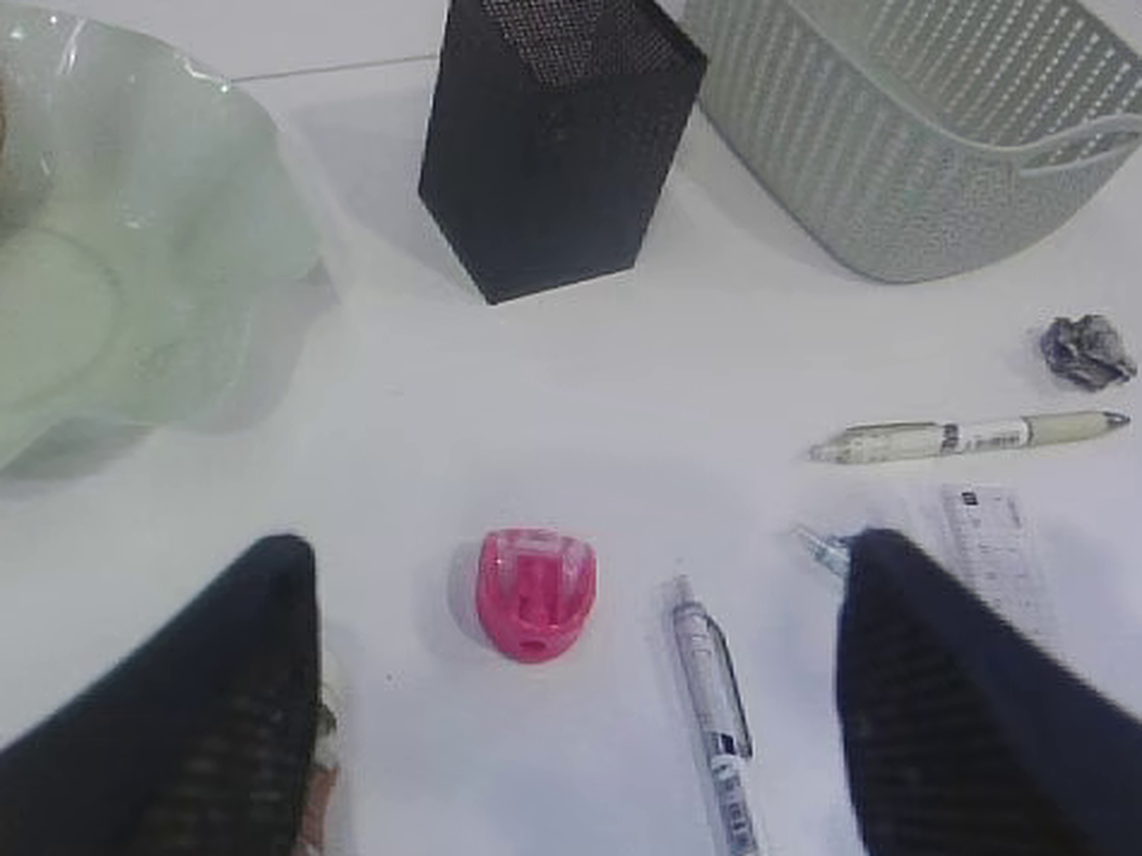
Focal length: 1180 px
Suppose the pink sharpener and the pen holder near 566,90 traded containers that were each made to measure. Which would end up with spare room, the pink sharpener or the pen holder near 566,90?
The pink sharpener.

Would it be wrong to call the pink sharpener the smaller one compared with the pen holder near 566,90?
No.

